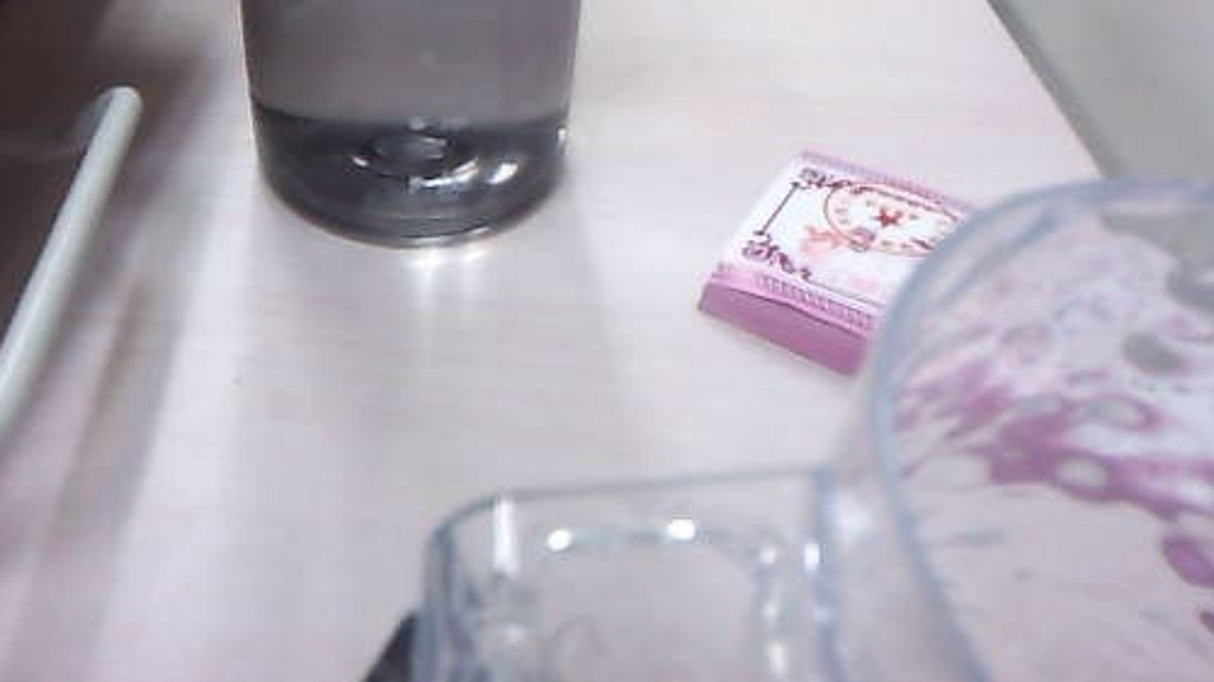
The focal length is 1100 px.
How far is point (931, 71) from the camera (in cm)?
30.5
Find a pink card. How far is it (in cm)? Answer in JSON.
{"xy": [809, 275], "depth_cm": 22.1}
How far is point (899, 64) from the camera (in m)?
0.307
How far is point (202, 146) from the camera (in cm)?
25.2
